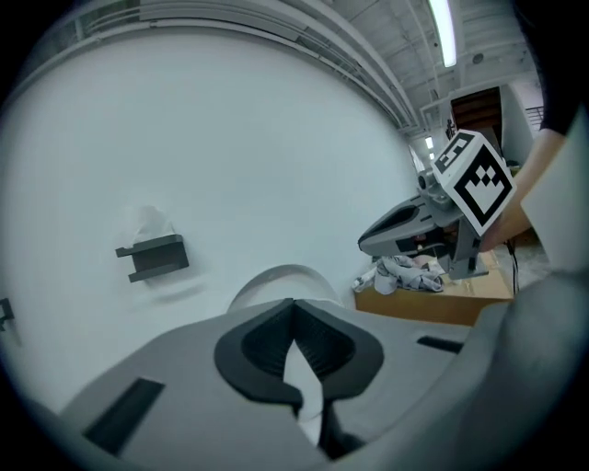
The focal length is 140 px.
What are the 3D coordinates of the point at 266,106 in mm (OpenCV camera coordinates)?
(-132, -659, 553)

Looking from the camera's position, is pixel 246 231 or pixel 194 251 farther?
pixel 246 231

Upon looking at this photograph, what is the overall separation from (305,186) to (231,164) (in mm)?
337

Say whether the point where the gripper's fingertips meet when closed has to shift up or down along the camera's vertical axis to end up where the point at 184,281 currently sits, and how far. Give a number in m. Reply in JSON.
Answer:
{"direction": "down", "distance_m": 0.097}

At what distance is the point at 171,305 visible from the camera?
32.5cm

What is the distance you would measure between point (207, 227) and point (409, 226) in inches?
19.46

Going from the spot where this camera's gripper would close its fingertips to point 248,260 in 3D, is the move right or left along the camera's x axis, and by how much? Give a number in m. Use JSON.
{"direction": "left", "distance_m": 0.164}

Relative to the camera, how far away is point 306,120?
69.0 cm

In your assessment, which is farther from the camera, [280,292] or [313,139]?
[313,139]

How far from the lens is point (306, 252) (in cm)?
60.8

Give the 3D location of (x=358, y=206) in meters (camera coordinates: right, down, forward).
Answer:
(0.440, -0.185, 0.860)

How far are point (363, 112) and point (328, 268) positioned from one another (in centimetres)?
184.0

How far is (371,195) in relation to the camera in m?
0.981

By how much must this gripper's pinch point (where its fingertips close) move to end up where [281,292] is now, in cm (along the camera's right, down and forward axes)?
(-3.6, 9.8, 22.9)

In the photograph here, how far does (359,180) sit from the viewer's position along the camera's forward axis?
90.8cm

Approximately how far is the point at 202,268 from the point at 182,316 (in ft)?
0.591

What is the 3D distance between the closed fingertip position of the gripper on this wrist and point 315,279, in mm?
298

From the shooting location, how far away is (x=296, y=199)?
602mm

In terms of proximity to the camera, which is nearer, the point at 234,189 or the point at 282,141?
the point at 234,189

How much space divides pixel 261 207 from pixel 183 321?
1.601ft

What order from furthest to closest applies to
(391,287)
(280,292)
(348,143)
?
(348,143) → (391,287) → (280,292)

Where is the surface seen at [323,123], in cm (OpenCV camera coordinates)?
(21.0, -74.5, 77.4)

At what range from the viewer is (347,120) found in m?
0.965

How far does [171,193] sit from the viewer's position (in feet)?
1.152

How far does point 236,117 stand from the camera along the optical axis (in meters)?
0.473

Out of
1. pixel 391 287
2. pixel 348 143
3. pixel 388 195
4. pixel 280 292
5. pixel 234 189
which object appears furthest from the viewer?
pixel 388 195

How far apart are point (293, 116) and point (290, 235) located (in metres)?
0.675
